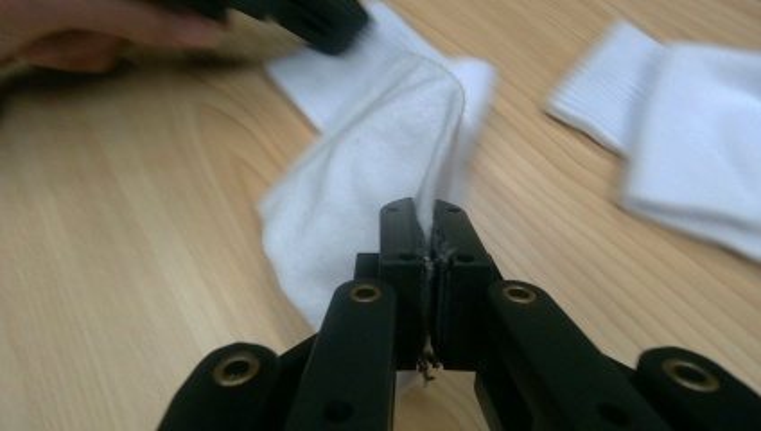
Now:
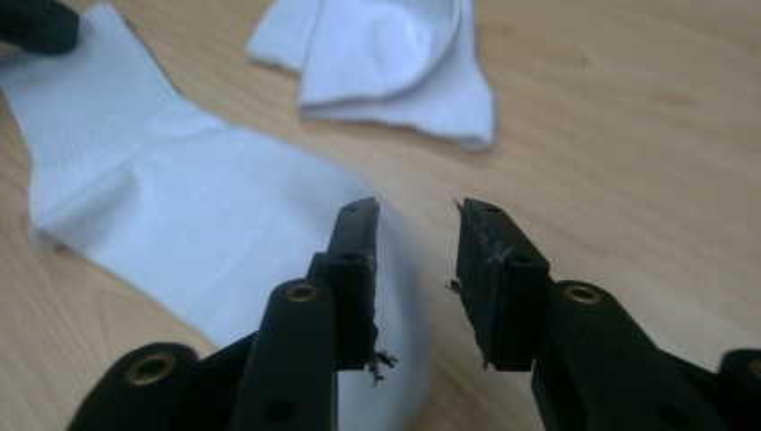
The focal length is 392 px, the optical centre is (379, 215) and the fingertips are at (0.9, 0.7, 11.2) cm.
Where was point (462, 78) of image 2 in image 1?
out of view
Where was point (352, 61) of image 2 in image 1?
[705, 162]
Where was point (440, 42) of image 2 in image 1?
out of view
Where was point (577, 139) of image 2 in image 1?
out of view
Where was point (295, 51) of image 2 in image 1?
[611, 119]
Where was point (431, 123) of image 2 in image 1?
out of view
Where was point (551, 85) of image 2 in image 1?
out of view
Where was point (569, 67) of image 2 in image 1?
out of view
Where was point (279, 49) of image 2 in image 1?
[590, 112]
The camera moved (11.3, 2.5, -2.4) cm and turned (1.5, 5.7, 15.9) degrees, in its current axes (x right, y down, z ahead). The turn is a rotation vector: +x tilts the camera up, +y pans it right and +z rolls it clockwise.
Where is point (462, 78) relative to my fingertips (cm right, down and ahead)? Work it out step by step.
Match in image 1: out of view, so can't triangulate
Estimated depth ≈ 17.6 cm
Right of the camera = (x - centre x) · depth / focal length = (462 - 379) · 17.6 / 392 = 3.7 cm
Down from the camera = (y - centre y) · depth / focal length = (78 - 215) · 17.6 / 392 = -6.2 cm
From the fingertips = (right, down, depth) - fingertips = (3.7, -6.2, 17.6) - (0.9, 0.7, 11.2) = (2.8, -6.9, 6.4) cm
If I closed now, would that point be between the fingertips? no
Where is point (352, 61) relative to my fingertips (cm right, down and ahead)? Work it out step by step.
Match in image 1: (705, 162)
Lens distortion: small
Without the rotation = (705, 162) rotated by (-1.5, -5.7, -15.9) degrees = (620, 100)
Parallax in x = 620 - 352 = 268 px
Pixels from centre = 620 - 379 = 241 px
Depth = (focal length · move right - pixels from centre · move ahead) / parallax = (392 · 11.3 - 241 · (-2.4)) / 268 = (4429.6 - (-578.4)) / 268 = 5008 / 268 = 18.7 cm
Right of the camera = (x - centre x) · depth / focal length = (352 - 379) · 18.7 / 392 = -1.3 cm
Down from the camera = (y - centre y) · depth / focal length = (61 - 215) · 18.7 / 392 = -7.3 cm
From the fingertips = (right, down, depth) - fingertips = (-1.3, -7.3, 18.7) - (0.9, 0.7, 11.2) = (-2.2, -8.0, 7.5) cm
If I closed now, would that point be between the fingertips? no
